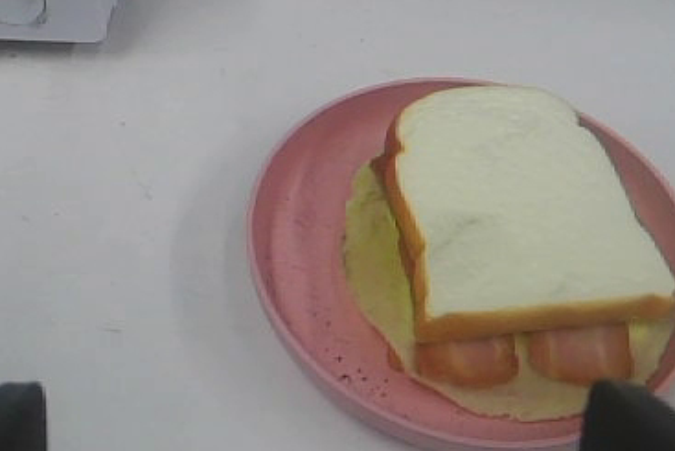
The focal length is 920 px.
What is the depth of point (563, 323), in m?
0.381
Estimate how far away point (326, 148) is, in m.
0.466
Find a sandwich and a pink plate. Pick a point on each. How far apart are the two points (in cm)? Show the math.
Sandwich: pixel (506, 271), depth: about 37.9 cm
Pink plate: pixel (302, 190), depth: about 45.5 cm
Difference in the image plane: about 9.2 cm
Depth difference = 45.5 - 37.9 = 7.6 cm
Straight-line distance = sqrt(difference in the image plane^2 + depth difference^2) = sqrt(9.2^2 + 7.6^2) = 11.9 cm
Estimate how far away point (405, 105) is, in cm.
48.1
